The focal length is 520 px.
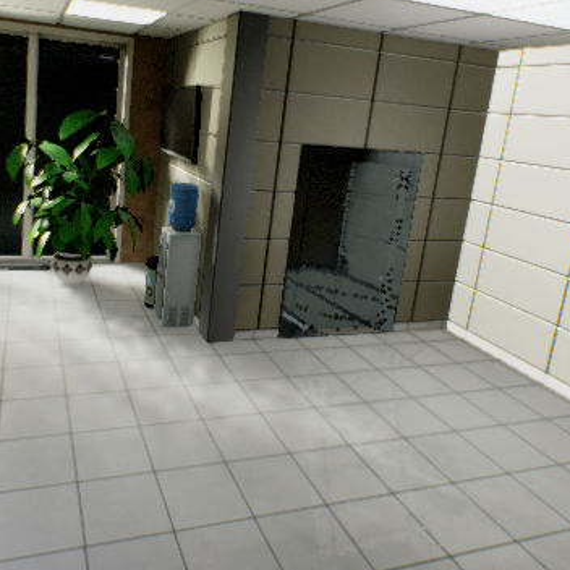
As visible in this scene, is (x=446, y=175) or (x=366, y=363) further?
(x=446, y=175)

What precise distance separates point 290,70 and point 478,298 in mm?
3437

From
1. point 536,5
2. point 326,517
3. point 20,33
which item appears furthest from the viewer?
point 20,33

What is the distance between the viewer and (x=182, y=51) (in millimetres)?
6132

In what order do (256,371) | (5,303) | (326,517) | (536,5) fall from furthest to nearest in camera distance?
(5,303) > (256,371) > (536,5) > (326,517)

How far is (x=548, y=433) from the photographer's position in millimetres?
4988

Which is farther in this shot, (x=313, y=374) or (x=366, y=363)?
(x=366, y=363)

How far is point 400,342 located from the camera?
20.7 ft

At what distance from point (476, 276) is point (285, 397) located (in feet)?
9.86

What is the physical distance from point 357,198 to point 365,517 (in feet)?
10.9

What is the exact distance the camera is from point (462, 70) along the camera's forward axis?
19.0 feet

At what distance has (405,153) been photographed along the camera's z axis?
5.79 meters

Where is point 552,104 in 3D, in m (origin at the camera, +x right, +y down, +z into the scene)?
(2.61, -1.85, 5.49)

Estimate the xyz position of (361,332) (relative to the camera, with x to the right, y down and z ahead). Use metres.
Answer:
(0.82, 0.49, 6.36)

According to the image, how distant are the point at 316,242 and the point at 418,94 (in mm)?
1918

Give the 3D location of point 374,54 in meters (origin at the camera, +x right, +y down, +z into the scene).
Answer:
(0.90, -2.38, 5.25)

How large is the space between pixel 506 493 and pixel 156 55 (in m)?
6.17

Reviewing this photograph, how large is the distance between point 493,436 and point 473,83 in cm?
365

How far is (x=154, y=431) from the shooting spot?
3942mm

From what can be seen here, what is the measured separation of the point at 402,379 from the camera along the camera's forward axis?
545 cm

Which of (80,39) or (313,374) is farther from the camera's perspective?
(80,39)

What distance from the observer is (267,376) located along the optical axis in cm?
504

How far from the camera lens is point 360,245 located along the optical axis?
612 centimetres
